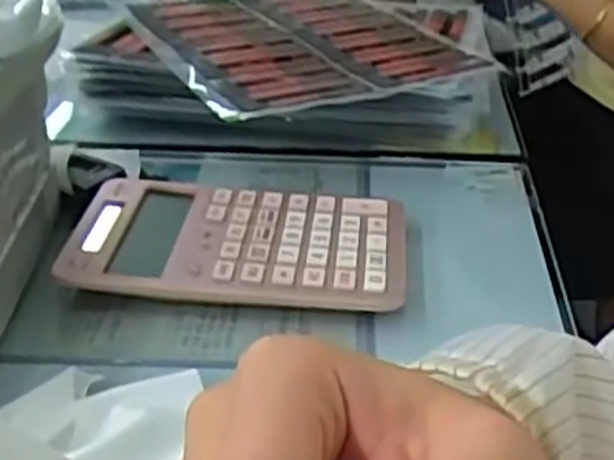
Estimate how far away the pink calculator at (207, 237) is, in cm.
49.8
